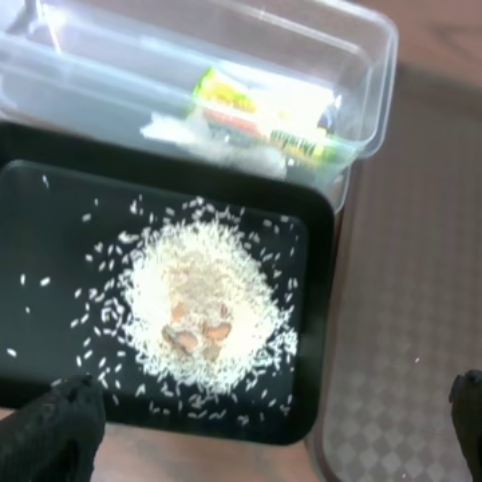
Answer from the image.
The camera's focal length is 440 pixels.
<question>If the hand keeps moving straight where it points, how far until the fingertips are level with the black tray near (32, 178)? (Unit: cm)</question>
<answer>Around 25.2 cm forward.</answer>
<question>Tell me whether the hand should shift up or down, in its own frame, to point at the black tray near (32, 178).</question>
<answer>Move down.</answer>
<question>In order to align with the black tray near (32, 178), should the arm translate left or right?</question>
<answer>From what I can see, left.</answer>
